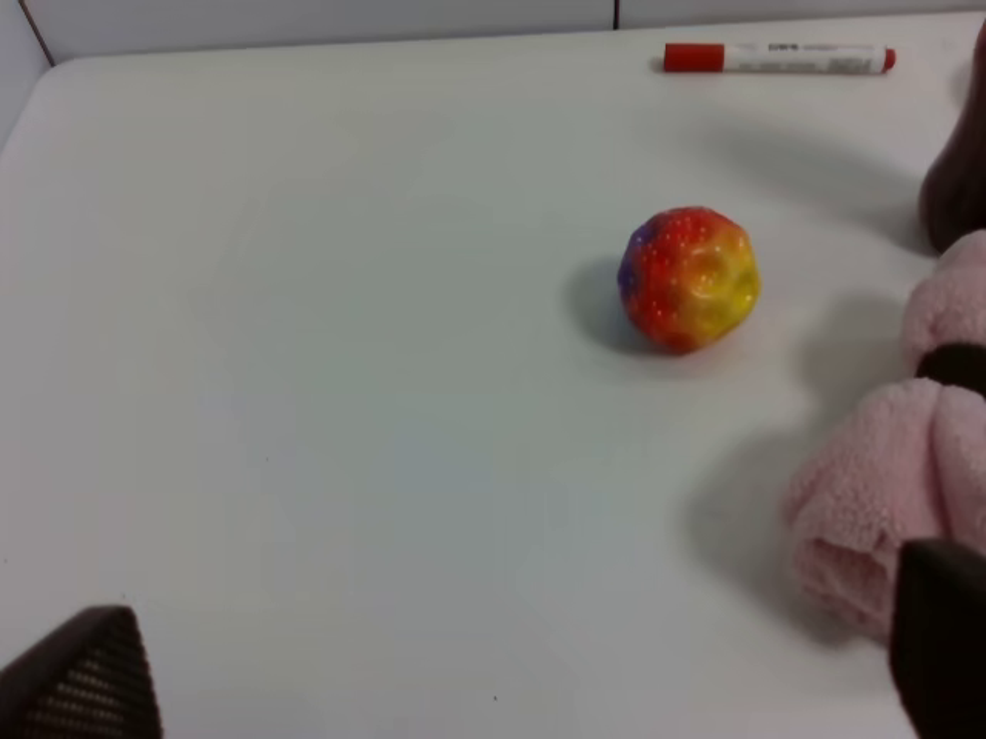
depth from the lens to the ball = 430 millimeters
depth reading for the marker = 613 millimeters
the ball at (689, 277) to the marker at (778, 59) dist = 260 millimeters
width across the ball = 65 millimeters
